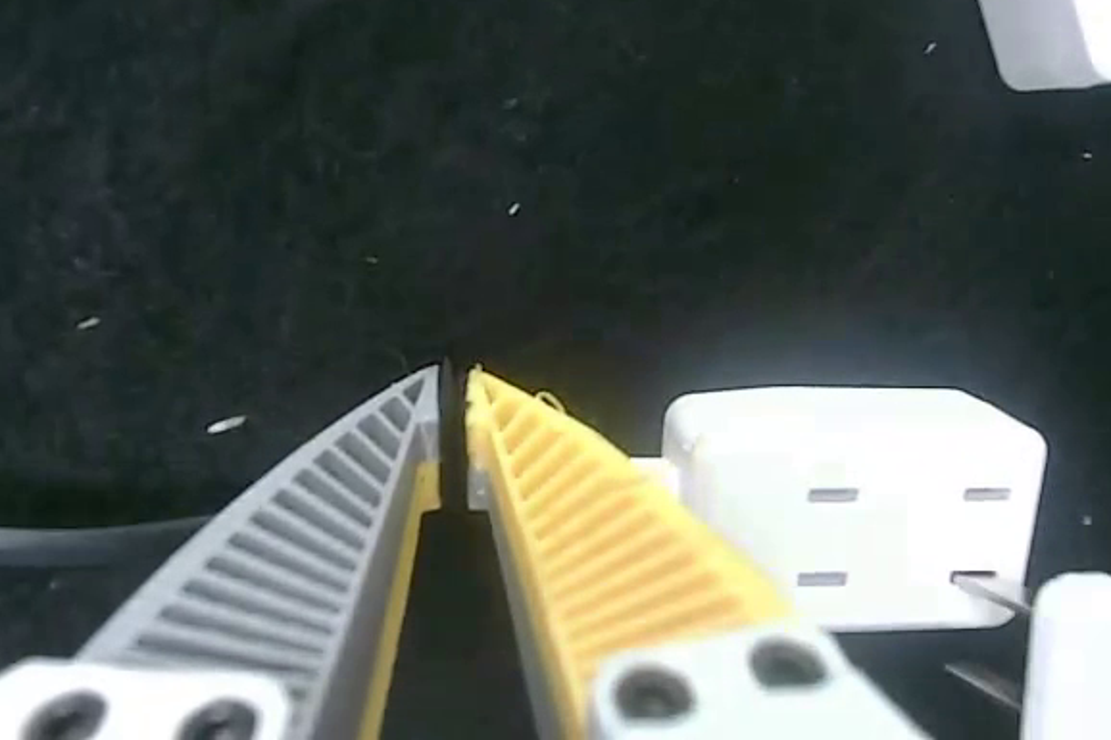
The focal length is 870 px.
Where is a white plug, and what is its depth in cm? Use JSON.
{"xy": [865, 494], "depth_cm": 11.2}
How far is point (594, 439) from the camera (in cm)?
10.7
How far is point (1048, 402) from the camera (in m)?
0.137
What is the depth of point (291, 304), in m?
0.110
